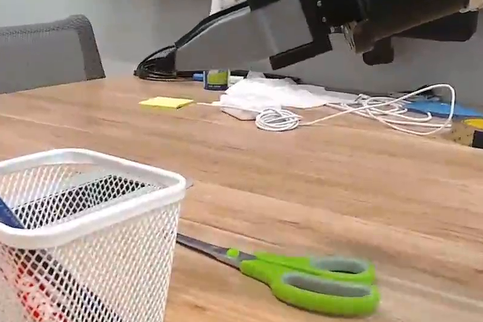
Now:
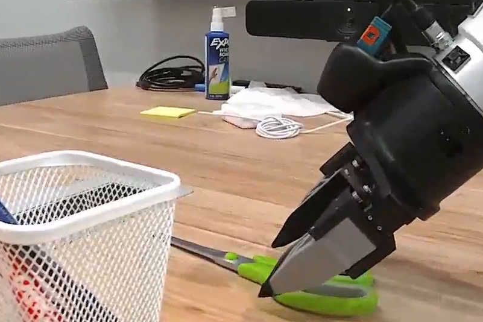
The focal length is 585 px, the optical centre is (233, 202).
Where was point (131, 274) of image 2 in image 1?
[135, 275]
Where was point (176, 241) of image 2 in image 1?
[180, 238]
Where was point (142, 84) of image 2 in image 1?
[140, 73]
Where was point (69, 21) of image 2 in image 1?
[66, 9]
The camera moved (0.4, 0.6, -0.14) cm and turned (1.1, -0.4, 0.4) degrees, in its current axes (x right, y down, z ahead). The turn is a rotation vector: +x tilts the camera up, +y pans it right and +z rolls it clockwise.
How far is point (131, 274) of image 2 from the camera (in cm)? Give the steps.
In image 1: (135, 275)
Lens distortion: small
Without the rotation = (135, 275) rotated by (-1.1, 0.4, -0.4) degrees = (139, 287)
Parallax in y = 287 - 274 = 13 px
Pixels from centre = 287 - 202 = 85 px
Depth = (focal length * move down - pixels from centre * move ahead) / parallax = (585 * 0.6 - 85 * (-0.14)) / 13 = (351 - (-11.9)) / 13 = 362.9 / 13 = 27.9 cm
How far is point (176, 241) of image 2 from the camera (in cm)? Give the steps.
In image 1: (180, 238)
Lens distortion: small
Without the rotation = (180, 238) rotated by (-1.1, 0.4, -0.4) degrees = (184, 250)
Parallax in y = 250 - 241 = 9 px, too small to triangulate
Estimated depth: about 49.0 cm
